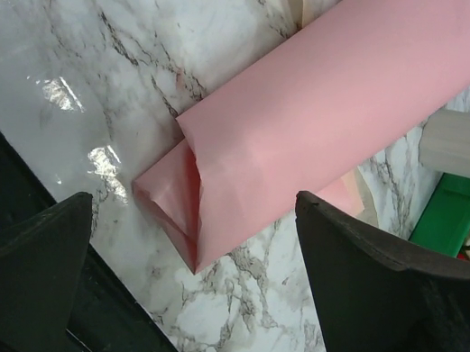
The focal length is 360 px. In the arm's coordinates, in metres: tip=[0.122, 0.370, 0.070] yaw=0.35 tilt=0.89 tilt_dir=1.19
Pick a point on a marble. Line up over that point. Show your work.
Marble: pixel (84, 39)
Where the gripper would land: (127, 169)
Gap right in the image ≈ -0.018 m
Gap up in the image ≈ 0.067 m
Image right, in the arm's axes = (cos(yaw), sin(yaw)) = (cos(0.35), sin(0.35)) = (0.939, 0.343)
Image up, in the arm's axes = (-sin(yaw), cos(yaw)) = (-0.343, 0.939)
Move = gap right × image right + gap up × image up = -0.018 × (0.939, 0.343) + 0.067 × (-0.343, 0.939) = (-0.040, 0.057) m
Goal = tip + move = (0.122, 0.370) + (-0.040, 0.057) = (0.082, 0.427) m
Distance to move = √((-0.040)² + 0.057²) = 0.070 m
Already lined up (within 0.02 m)? 0.070 ≥ 0.02, so no
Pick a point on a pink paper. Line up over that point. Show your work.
Pink paper: pixel (341, 90)
Where the gripper would land: (127, 169)
Gap right in the image ≈ 0.105 m
Gap up in the image ≈ 0.040 m
Image right, in the arm's axes = (cos(yaw), sin(yaw)) = (cos(0.35), sin(0.35)) = (0.939, 0.343)
Image up, in the arm's axes = (-sin(yaw), cos(yaw)) = (-0.343, 0.939)
Move = gap right × image right + gap up × image up = 0.105 × (0.939, 0.343) + 0.040 × (-0.343, 0.939) = (0.085, 0.074) m
Goal = tip + move = (0.122, 0.370) + (0.085, 0.074) = (0.207, 0.444) m
Distance to move = √(0.085² + 0.074²) = 0.113 m
Already lined up (within 0.02 m)? 0.113 ≥ 0.02, so no
